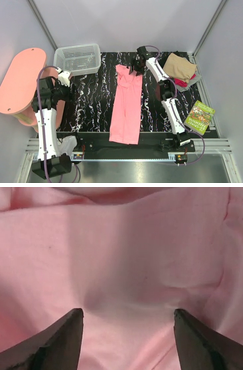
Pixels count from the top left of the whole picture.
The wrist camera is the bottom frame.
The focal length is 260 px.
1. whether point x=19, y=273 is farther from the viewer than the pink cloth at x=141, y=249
Yes
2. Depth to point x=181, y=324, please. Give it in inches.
Roughly 5.0 in
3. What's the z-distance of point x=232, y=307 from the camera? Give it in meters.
Roughly 0.135 m
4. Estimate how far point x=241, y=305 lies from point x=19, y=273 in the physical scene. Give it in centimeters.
Roughly 13.8 cm
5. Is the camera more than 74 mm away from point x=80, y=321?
Yes
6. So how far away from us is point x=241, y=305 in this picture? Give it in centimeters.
Roughly 13.4 cm
